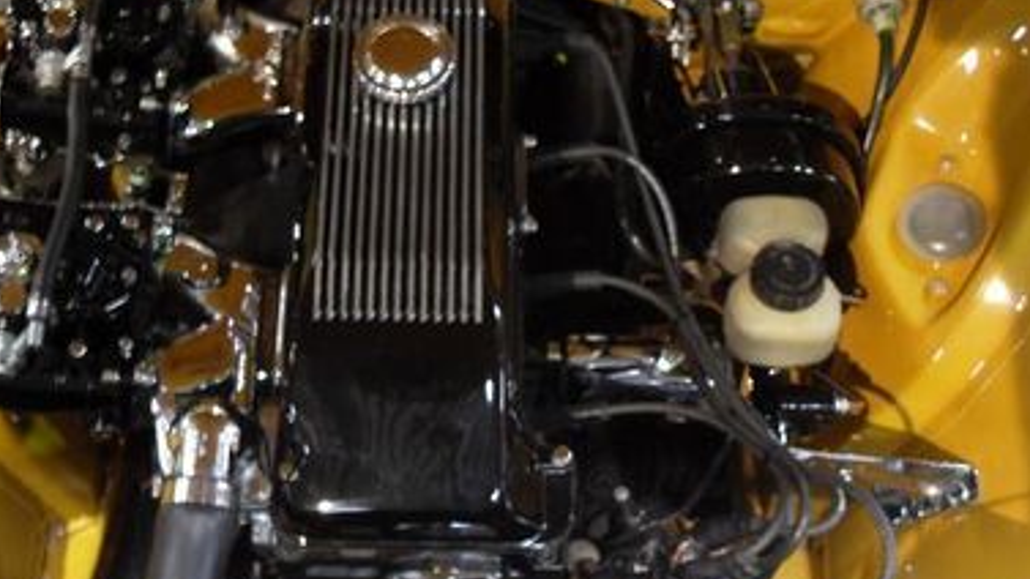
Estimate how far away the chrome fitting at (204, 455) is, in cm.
83.5
